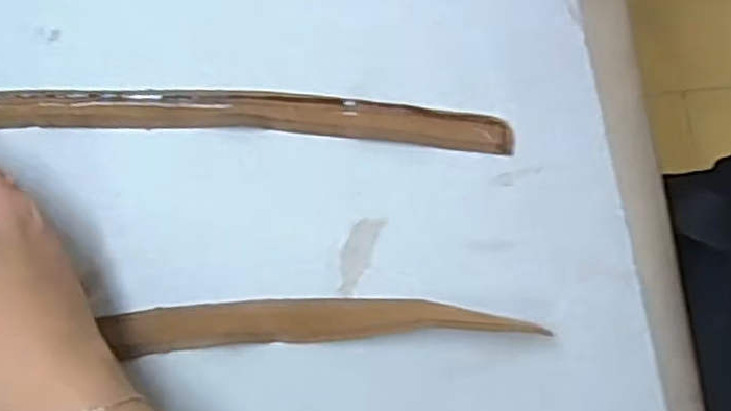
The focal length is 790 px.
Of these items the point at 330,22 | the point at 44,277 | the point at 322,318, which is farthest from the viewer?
the point at 330,22

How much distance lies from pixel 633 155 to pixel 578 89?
0.127 ft

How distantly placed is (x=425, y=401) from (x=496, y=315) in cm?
4.7

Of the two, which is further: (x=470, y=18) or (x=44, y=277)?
(x=470, y=18)

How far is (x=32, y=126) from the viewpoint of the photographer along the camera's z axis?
13.72 inches

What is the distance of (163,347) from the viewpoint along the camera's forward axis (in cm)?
32.9

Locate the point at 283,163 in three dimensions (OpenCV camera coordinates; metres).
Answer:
(-0.037, -0.019, 0.348)

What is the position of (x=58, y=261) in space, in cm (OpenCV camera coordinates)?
(-11.9, 2.2, 30.2)

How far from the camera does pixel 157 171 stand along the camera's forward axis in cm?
34.6

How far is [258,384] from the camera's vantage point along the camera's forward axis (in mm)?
327

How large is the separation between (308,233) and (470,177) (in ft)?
0.249

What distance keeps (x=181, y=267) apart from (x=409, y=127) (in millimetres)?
117

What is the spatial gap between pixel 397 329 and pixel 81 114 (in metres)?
0.170

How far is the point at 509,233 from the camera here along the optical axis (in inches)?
13.51

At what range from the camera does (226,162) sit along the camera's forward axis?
34.8 centimetres

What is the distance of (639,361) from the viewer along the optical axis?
1.105 ft

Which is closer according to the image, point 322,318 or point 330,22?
point 322,318

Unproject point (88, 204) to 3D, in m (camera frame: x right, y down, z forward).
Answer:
(-0.122, 0.000, 0.343)

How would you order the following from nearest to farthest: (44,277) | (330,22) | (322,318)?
(44,277) < (322,318) < (330,22)

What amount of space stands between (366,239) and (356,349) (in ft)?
0.155

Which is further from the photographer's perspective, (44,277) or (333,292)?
(333,292)

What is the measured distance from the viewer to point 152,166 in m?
0.347

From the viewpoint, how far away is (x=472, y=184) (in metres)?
0.349
